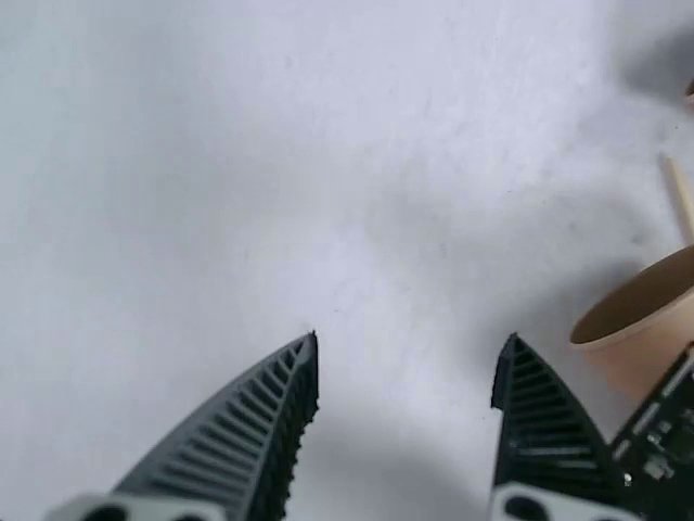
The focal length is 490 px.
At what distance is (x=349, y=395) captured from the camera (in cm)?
24.8

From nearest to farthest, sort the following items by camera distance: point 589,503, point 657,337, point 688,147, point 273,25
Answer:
1. point 589,503
2. point 657,337
3. point 688,147
4. point 273,25

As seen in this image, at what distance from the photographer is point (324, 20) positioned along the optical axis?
254 millimetres

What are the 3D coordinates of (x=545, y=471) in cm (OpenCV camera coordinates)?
(3.4, 3.6, 8.4)

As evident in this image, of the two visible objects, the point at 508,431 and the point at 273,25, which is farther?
the point at 273,25

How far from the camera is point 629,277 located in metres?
0.225

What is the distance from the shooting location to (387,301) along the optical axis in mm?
245

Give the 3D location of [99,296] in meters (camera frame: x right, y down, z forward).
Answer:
(-0.137, 0.020, 0.272)

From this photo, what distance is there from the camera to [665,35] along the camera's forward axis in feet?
0.741

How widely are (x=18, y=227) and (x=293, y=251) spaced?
16.3cm

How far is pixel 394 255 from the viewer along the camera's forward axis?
9.62 inches

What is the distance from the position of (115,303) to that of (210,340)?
0.193 ft

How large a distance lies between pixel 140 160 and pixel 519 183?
0.655 ft

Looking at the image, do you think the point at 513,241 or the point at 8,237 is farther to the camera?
the point at 8,237

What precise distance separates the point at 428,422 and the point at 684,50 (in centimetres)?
21.1

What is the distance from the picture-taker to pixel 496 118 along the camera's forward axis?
0.778ft

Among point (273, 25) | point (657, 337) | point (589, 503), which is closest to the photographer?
point (589, 503)

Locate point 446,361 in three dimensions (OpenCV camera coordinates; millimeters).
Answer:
(48, 49, 240)

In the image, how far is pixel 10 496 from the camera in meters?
0.285

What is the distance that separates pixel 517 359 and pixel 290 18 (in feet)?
0.717

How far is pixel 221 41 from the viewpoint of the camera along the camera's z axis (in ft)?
0.863
